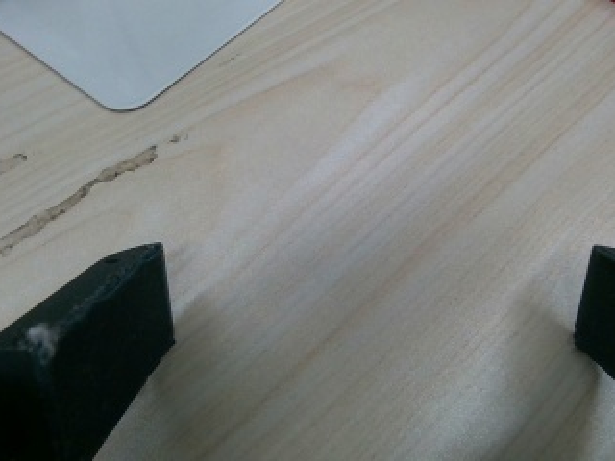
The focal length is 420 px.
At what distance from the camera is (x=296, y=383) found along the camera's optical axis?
91mm

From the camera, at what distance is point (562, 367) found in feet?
0.291

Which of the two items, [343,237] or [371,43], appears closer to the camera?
[343,237]

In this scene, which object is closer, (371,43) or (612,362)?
(612,362)

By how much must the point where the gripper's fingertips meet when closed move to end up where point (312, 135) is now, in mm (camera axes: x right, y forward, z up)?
(-17, 10, 34)

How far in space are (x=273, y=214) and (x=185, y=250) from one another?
24mm

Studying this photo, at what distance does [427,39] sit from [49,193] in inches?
4.95

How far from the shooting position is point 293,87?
13.1 cm

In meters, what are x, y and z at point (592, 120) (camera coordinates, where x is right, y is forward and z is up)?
(0.087, 0.120, 0.034)

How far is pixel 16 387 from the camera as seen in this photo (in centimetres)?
5.4

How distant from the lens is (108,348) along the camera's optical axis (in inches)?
2.59

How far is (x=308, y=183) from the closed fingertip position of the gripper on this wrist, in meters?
0.026

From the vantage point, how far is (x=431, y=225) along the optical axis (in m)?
0.106

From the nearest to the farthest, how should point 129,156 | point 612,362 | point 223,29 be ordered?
point 612,362 → point 129,156 → point 223,29

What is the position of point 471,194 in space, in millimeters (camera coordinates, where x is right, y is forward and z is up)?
(45, 110, 10)

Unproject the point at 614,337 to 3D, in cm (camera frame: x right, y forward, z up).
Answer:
(5.6, 7.2, -2.0)

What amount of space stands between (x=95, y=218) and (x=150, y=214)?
0.015m

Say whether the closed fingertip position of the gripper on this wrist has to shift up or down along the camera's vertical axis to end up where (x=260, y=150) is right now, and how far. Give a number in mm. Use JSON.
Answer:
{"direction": "up", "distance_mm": 29}

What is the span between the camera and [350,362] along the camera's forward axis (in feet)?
0.302

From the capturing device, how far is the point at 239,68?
5.34 inches

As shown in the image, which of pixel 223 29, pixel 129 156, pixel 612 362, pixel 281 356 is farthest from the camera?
pixel 223 29

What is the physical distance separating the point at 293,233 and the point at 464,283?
0.044 metres

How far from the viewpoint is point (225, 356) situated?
0.094m

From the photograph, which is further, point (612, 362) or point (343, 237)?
point (343, 237)

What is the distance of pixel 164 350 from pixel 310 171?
0.191 ft

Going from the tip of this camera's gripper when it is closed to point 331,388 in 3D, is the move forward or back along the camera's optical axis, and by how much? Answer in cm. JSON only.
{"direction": "back", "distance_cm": 2.2}

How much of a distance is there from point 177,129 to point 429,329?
0.295 feet
